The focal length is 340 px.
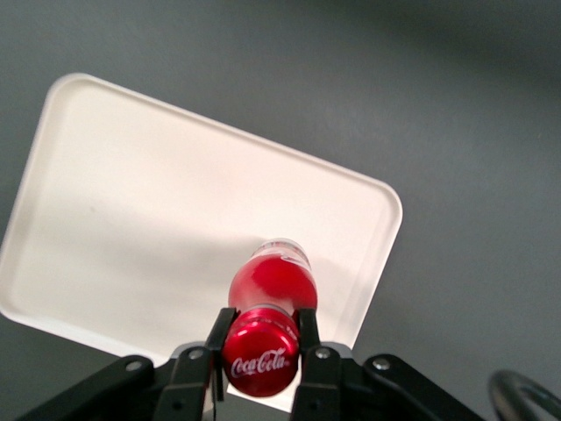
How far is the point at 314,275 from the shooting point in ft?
1.156

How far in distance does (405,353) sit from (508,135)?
0.256m

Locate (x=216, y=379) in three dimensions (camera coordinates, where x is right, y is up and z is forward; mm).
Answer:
(-24, -60, 120)

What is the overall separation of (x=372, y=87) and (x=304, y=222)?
0.502 feet

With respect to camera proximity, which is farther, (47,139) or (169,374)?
(47,139)

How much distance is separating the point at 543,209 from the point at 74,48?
1.672 ft

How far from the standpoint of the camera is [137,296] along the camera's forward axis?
1.135ft

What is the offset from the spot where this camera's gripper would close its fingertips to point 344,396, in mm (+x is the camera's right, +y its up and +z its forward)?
(27, 1, -60)

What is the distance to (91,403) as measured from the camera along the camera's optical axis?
8.8 centimetres

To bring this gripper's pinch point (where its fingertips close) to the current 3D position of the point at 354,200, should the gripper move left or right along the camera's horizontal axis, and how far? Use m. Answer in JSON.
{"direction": "right", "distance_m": 0.082}

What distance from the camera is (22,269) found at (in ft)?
1.116

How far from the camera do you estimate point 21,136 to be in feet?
1.091

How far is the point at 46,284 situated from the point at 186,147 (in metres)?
0.201

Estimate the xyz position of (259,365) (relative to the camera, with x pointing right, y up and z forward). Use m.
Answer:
(-0.008, -0.052, 0.114)

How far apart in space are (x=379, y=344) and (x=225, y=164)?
0.249m

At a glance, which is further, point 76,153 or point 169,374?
point 76,153

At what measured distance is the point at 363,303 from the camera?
0.355 m

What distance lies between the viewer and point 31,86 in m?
0.330

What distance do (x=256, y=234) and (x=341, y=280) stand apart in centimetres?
10.1

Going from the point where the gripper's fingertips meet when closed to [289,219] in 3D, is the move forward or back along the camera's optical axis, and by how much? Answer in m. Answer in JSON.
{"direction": "forward", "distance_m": 0.193}

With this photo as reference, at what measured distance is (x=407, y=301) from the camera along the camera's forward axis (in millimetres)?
358

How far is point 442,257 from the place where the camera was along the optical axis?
1.169 feet

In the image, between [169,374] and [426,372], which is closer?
[169,374]

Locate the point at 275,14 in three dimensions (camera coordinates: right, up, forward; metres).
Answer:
(-0.009, 0.195, 0.332)

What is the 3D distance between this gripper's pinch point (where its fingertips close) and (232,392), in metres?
0.248
